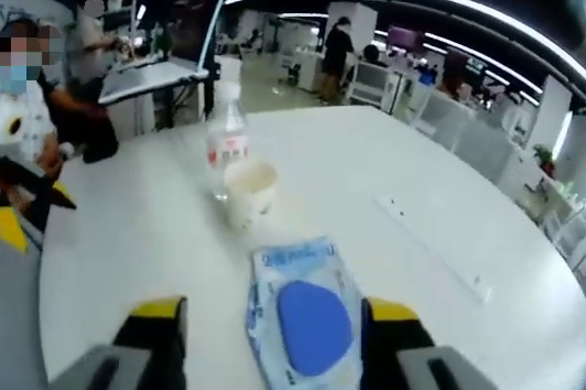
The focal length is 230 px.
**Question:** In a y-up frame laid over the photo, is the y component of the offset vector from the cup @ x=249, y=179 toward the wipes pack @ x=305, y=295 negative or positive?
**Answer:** negative

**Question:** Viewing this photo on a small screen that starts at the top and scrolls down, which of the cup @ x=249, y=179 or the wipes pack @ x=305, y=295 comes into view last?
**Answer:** the wipes pack

